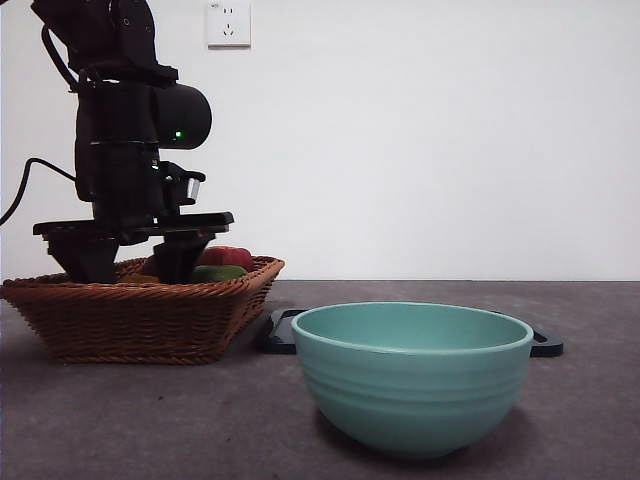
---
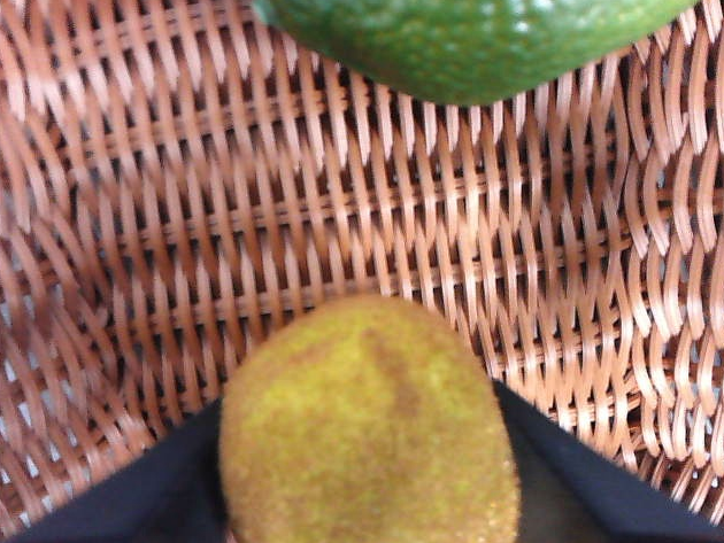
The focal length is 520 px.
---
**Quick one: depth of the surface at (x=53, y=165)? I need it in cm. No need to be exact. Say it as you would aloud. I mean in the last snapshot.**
Twelve centimetres.

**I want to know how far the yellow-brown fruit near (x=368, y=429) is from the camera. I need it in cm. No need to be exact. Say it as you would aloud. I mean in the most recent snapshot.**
Eight centimetres.

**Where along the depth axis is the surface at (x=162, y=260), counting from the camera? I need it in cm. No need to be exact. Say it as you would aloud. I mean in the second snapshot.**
Twelve centimetres.

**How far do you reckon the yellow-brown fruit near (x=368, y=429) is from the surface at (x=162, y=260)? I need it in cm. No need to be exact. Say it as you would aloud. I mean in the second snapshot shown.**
Seven centimetres.

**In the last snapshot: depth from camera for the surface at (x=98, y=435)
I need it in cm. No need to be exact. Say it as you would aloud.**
Thirteen centimetres.

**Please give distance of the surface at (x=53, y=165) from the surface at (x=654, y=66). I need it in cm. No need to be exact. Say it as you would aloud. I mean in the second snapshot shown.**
Thirteen centimetres.

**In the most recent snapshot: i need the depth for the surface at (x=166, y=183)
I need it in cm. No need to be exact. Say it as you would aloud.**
Twelve centimetres.

